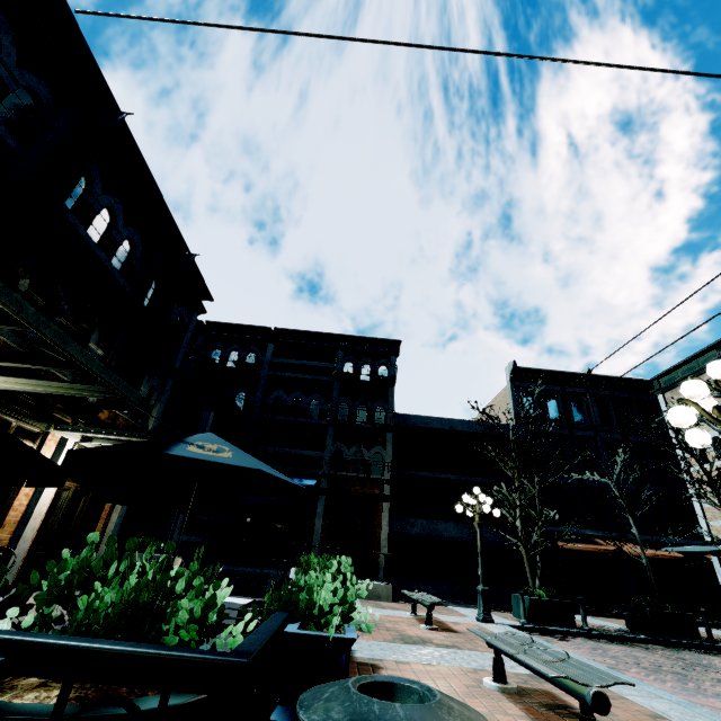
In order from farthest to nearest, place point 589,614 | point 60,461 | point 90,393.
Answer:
point 589,614, point 60,461, point 90,393

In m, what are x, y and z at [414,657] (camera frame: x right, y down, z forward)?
(0.84, 4.68, 5.69)

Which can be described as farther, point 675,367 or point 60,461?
point 675,367

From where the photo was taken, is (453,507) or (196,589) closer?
(196,589)

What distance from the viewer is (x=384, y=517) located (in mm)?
16500

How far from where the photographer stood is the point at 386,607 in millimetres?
11516

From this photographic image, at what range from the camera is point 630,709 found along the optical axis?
441cm

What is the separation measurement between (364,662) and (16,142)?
1028 cm

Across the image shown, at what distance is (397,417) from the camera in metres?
21.3

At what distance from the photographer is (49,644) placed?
960 mm

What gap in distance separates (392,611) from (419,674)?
6.53m

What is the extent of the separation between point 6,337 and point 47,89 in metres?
4.77

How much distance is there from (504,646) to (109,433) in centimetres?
784

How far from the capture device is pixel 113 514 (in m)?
10.1

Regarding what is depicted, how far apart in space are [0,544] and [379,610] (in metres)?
9.16

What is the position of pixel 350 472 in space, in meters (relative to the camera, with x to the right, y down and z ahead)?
(-0.47, 5.49, 17.67)

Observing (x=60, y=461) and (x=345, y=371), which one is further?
(x=345, y=371)

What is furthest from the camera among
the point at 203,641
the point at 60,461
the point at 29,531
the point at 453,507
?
the point at 453,507

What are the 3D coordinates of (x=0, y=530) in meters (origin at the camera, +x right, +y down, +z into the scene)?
(-6.83, 3.22, 6.84)

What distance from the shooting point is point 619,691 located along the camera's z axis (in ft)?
16.4

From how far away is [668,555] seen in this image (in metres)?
17.9

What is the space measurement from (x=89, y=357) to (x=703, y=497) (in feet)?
63.4

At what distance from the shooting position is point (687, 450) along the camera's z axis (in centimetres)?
1355
